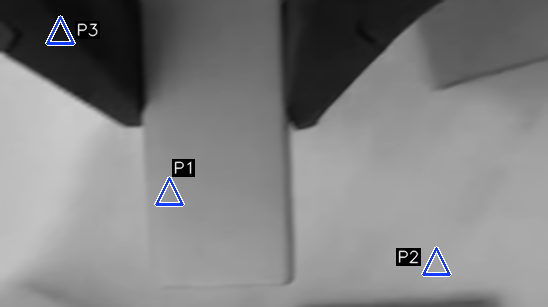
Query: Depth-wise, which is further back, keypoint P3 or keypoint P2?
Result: Keypoint P2.
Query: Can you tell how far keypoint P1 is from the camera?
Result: 9.8 cm.
